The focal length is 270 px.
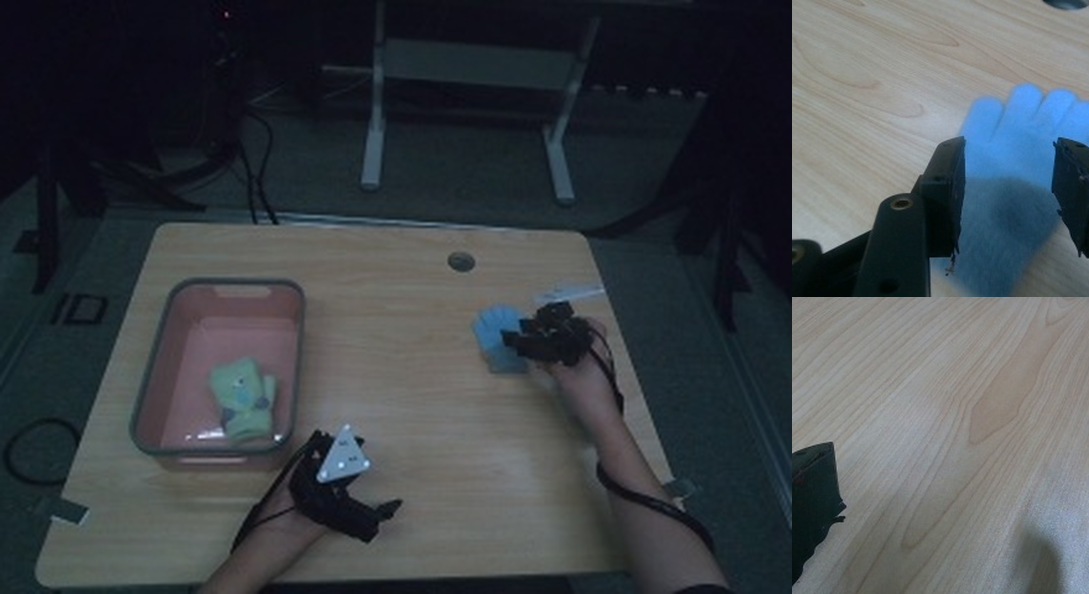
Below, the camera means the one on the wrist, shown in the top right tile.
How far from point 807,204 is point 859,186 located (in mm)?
29

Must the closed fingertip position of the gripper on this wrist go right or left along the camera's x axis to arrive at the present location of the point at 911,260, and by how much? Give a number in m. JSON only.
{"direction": "left", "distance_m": 0.032}

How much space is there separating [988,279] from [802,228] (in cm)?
10.4

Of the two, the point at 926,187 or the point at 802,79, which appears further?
the point at 802,79

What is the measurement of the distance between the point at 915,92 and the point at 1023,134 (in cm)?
7.9

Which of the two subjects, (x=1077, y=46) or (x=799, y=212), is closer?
(x=799, y=212)

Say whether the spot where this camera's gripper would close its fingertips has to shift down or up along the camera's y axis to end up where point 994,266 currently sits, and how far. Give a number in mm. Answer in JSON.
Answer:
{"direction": "down", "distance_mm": 43}

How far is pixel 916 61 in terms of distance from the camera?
0.202m

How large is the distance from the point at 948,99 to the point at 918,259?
138 millimetres

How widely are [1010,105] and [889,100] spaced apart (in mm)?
81

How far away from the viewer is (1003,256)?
4.41 inches

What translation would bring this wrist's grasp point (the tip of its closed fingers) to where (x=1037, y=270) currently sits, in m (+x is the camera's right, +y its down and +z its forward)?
(0.020, 0.052, 0.014)

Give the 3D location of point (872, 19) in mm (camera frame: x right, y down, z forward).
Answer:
(-54, -106, 231)

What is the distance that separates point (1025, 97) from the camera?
0.167 meters

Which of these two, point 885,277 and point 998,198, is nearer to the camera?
point 885,277

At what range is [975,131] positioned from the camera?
162 millimetres

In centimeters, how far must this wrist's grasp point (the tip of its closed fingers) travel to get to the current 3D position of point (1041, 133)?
6.0

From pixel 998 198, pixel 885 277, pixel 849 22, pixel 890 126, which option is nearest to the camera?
pixel 885 277

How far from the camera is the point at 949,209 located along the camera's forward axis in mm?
75

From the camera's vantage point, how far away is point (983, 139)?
15.8 centimetres

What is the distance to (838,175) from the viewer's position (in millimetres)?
167

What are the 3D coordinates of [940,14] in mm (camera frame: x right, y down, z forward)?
(1, -111, 224)

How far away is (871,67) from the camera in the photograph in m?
0.205

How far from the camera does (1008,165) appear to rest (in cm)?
14.7

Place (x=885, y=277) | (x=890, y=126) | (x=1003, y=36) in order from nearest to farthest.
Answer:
(x=885, y=277) → (x=890, y=126) → (x=1003, y=36)

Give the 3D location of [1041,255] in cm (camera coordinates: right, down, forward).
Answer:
(4.9, 5.3, 12.6)

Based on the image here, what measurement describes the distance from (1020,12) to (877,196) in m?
0.179
